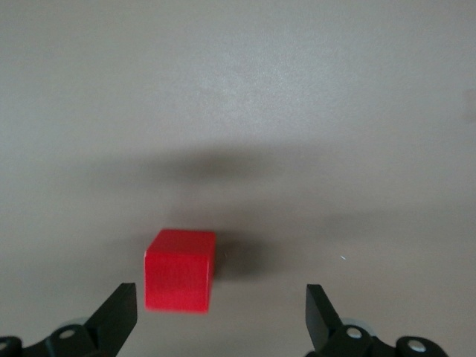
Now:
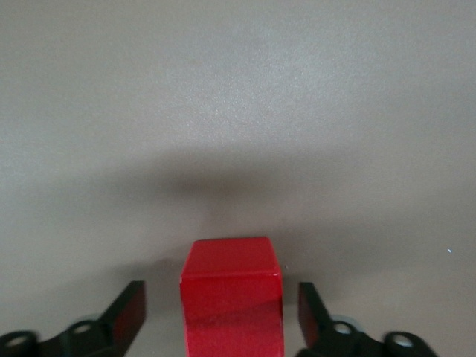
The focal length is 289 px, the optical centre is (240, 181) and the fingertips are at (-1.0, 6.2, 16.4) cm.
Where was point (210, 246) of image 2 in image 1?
[171, 234]
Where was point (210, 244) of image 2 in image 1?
[171, 232]
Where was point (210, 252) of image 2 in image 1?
[170, 238]
